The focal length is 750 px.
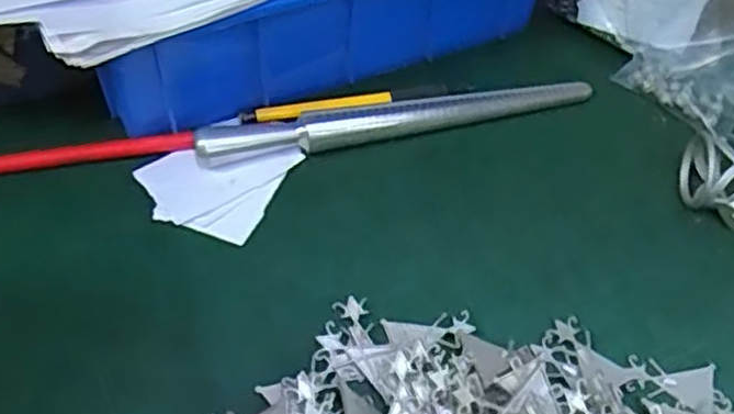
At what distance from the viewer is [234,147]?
0.411 metres

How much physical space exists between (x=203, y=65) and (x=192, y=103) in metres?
0.030

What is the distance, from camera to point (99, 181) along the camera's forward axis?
1.347 ft

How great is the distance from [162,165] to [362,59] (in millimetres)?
135

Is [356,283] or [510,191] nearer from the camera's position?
[356,283]

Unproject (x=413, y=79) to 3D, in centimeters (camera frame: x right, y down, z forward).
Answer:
(2.8, -7.8, 45.7)

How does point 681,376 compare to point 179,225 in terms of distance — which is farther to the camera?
point 179,225

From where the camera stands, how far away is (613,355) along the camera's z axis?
35.6 centimetres

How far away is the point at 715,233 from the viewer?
40.5 centimetres

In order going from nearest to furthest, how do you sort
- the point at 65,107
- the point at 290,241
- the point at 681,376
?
the point at 681,376 < the point at 290,241 < the point at 65,107

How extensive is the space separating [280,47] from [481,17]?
0.428 feet

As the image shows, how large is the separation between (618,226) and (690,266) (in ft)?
0.137

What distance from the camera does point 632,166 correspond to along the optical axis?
1.413ft

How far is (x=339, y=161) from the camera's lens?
16.78 inches

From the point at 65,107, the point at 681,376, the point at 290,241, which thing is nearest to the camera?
the point at 681,376

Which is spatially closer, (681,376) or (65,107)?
(681,376)

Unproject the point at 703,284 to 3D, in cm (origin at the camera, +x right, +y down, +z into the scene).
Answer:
(17.4, 4.0, 38.5)

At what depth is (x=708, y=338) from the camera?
36.5 centimetres

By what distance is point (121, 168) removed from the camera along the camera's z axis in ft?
1.359

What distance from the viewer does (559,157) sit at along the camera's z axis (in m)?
0.435

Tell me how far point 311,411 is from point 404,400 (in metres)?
0.041

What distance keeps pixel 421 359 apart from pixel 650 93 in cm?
24.6

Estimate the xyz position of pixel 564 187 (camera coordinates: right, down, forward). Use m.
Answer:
(0.112, -0.011, 0.423)
